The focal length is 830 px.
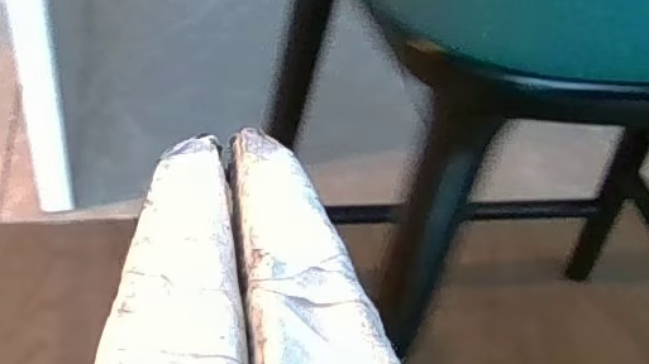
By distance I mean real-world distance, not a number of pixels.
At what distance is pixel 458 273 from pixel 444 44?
0.69 m

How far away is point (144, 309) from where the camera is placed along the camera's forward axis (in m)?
0.09

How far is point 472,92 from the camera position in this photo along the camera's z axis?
0.41m

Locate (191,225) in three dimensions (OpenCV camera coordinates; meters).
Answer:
(-0.017, 0.006, 0.106)

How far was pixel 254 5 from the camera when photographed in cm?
149.1

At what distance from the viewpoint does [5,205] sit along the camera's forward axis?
3.422 ft

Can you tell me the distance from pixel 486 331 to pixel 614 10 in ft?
2.23

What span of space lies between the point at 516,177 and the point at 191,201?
113.5cm

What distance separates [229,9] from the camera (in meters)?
1.47

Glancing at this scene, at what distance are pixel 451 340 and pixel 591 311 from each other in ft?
0.58

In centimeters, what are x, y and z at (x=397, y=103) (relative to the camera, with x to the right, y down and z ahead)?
(10.4, -12.0, 130.7)

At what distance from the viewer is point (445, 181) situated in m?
0.47

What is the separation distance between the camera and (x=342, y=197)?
1.14 meters

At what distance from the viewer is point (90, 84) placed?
126.6 centimetres

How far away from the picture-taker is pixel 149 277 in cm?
9.6

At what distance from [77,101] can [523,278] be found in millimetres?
674

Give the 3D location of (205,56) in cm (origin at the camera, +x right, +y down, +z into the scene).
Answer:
(-19.9, -20.8, 135.1)

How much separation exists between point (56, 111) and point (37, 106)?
0.077 feet
